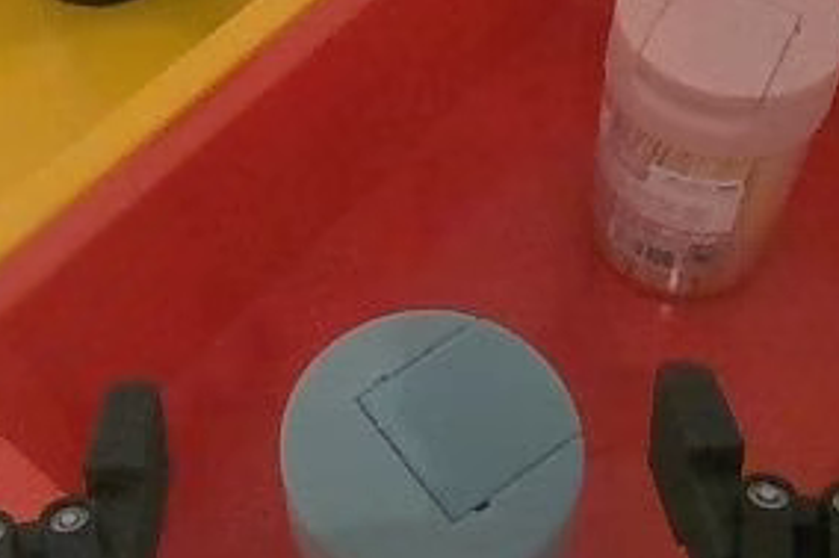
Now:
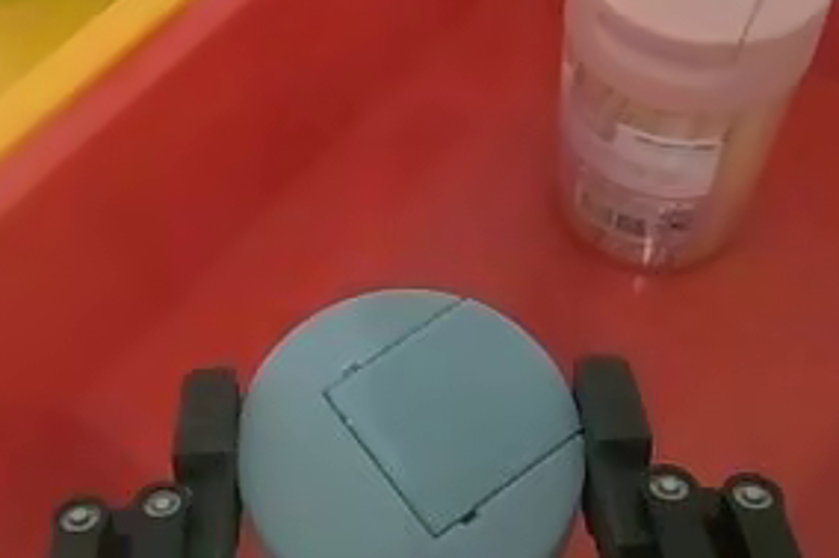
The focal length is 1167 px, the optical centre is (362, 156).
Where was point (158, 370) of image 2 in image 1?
[224, 374]
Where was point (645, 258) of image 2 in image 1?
[671, 286]
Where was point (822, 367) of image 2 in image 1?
[830, 392]
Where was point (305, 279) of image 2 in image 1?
[359, 295]
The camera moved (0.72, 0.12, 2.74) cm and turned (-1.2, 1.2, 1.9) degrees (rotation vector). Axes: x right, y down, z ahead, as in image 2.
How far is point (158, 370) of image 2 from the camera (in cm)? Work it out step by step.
Same point in image 1: (224, 374)
Lens distortion: small
Without the rotation = (224, 374) rotated by (1.2, -1.2, -1.9) degrees = (207, 354)
Disparity in x = 207 - 158 = 49 px
Pixels from centre = 207 - 362 = -155 px
Depth = (focal length * move right - pixels from centre * move ahead) / disparity = (1167 * 0.72 - (-155) * 2.74) / 49 = (840.24 - (-424.7)) / 49 = 1264.94 / 49 = 25.8 cm
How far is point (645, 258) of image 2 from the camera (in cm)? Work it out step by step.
Same point in image 1: (671, 286)
Lens distortion: small
Without the rotation = (671, 286) rotated by (1.2, -1.2, -1.9) degrees = (648, 251)
Disparity in y = 251 - 258 = -7 px, too small to triangulate
Estimated depth: about 26.4 cm
